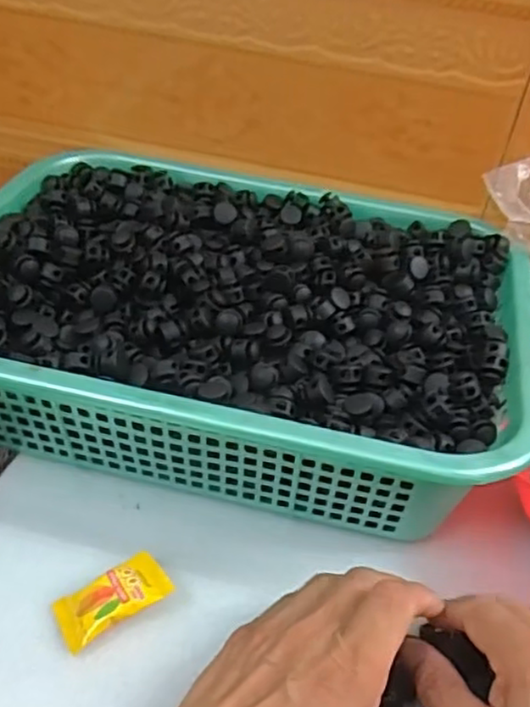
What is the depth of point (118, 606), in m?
0.357
